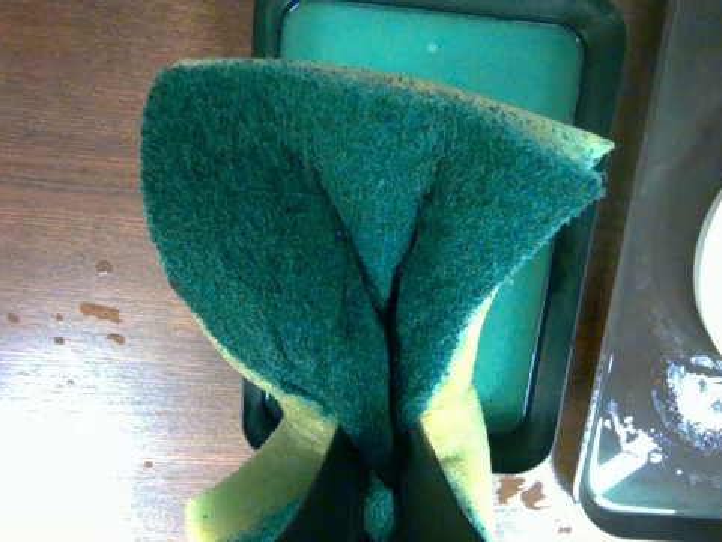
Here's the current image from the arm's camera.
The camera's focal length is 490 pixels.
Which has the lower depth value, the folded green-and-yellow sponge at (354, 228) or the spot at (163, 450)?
the folded green-and-yellow sponge at (354, 228)
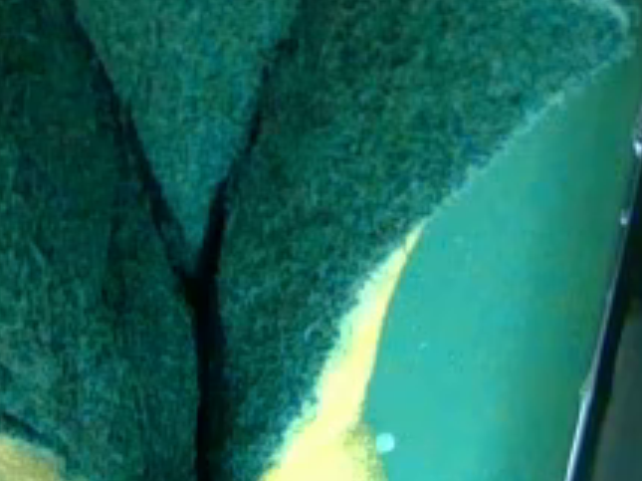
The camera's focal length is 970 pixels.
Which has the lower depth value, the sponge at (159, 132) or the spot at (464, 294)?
the sponge at (159, 132)
